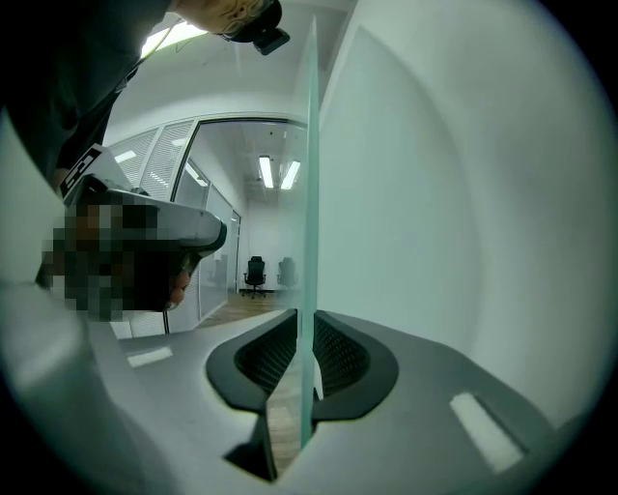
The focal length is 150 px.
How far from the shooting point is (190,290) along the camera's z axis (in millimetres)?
1531
